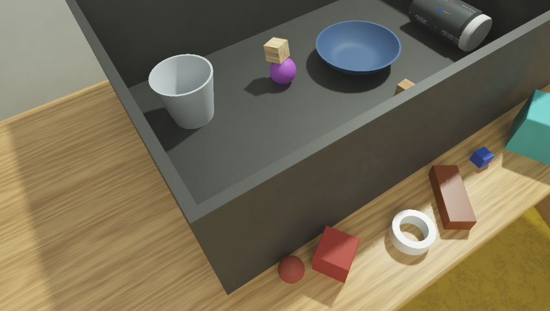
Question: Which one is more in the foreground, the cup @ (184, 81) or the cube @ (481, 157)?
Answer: The cube is closer to the camera.

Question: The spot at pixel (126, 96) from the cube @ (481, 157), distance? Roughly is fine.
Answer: It's about 43 centimetres.

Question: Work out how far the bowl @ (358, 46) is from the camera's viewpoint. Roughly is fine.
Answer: I'd estimate 63 centimetres.

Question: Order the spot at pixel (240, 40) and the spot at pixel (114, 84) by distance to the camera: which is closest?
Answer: I'd say the spot at pixel (114, 84).

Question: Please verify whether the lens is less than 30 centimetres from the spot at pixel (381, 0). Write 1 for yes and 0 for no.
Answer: 0

